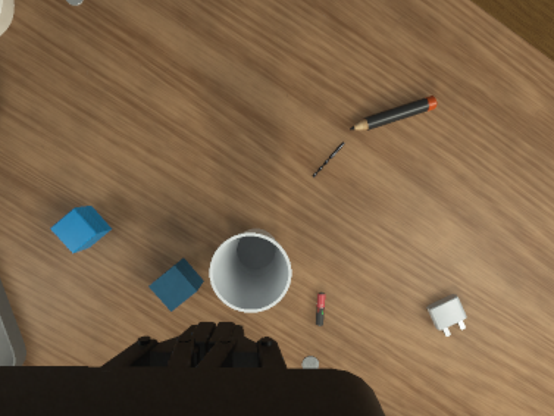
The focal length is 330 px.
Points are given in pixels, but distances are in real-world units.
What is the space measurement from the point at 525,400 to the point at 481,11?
0.530m

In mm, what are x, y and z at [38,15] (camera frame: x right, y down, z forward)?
(-285, -230, 409)

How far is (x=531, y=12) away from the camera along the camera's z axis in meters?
1.280

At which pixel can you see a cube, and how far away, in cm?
[81,228], 39.0 cm

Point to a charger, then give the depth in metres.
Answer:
(447,313), 0.432 metres

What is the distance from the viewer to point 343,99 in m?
0.421

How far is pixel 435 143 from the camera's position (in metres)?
0.427

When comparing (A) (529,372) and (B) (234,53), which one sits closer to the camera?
(B) (234,53)

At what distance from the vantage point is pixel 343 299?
1.450 feet

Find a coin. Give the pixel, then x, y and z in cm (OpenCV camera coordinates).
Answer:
[310, 362], at (4.8, 21.6, 44.6)

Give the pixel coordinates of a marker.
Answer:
(397,113)

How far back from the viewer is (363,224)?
43.4 cm

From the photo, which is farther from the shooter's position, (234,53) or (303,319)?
(303,319)

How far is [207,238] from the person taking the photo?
0.433m

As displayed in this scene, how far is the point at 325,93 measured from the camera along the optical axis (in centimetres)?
42.0

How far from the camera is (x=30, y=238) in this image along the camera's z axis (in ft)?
1.411

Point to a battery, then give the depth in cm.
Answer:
(321, 309), 43.2 cm

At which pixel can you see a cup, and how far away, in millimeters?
[250, 271], 423 millimeters

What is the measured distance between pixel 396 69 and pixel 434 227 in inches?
8.16

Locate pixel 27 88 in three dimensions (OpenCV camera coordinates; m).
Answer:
(-0.308, -0.146, 0.416)

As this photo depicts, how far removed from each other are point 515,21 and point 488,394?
140.8 centimetres

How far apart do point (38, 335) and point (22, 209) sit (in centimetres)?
17.3
